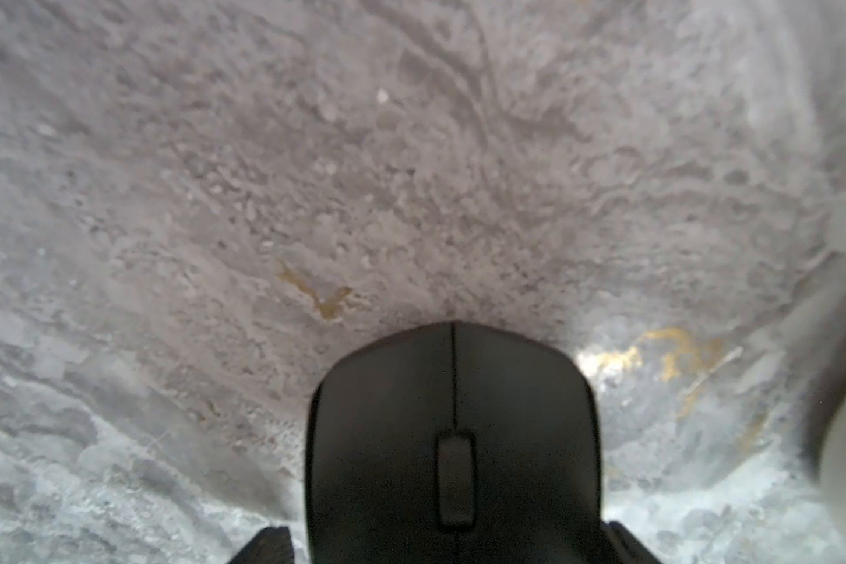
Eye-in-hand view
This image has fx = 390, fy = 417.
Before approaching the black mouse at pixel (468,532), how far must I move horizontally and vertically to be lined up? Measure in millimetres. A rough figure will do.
right 5, then up 22
